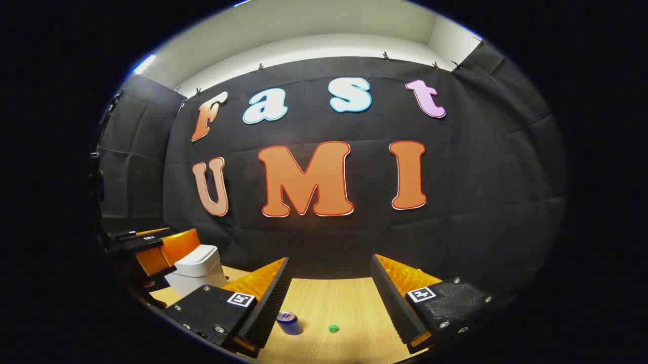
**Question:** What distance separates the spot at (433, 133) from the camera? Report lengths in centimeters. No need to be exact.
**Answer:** I'd estimate 55 centimeters.

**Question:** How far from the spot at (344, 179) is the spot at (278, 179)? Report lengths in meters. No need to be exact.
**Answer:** Looks like 0.25 meters.

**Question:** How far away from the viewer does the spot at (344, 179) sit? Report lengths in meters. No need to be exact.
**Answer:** I'd say 0.58 meters.

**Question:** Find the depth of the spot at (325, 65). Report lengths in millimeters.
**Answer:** Close to 663 millimeters.

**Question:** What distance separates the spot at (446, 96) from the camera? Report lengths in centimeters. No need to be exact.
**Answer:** It's roughly 55 centimeters from the lens.

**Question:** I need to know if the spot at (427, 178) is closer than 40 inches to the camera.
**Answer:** Yep.

